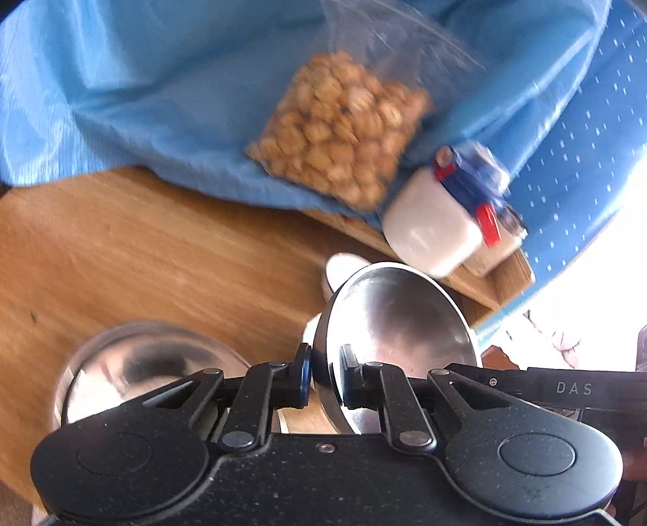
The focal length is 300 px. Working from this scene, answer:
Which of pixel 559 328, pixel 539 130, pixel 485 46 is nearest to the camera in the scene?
pixel 485 46

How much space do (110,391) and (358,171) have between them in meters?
0.307

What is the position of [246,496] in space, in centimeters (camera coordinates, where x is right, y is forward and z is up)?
(-1.5, 4.3, -3.9)

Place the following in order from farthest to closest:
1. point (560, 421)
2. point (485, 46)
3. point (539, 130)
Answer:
point (539, 130) > point (485, 46) > point (560, 421)

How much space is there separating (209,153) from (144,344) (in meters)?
0.215

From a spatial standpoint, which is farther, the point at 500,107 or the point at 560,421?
the point at 500,107

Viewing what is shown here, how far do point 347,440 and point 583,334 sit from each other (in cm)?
158.6

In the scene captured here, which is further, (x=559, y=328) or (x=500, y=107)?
(x=559, y=328)

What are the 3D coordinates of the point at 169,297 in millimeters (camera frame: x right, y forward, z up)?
(-148, 257, -17)

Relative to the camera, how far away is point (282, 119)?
0.281 metres

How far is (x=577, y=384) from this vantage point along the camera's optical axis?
0.108m

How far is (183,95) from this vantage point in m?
0.298

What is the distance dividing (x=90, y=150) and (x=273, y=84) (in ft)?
0.833

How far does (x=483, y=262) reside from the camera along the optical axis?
402mm

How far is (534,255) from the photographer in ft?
1.428

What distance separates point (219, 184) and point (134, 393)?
0.755 feet

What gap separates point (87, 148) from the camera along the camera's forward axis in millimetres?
271

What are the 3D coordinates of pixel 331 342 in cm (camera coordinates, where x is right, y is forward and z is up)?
(0.2, 13.8, -2.9)

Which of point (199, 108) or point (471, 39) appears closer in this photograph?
point (471, 39)

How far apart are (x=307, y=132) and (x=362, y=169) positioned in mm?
70

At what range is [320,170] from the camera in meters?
0.305

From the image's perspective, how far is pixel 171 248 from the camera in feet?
0.947

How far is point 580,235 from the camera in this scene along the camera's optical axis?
0.376m
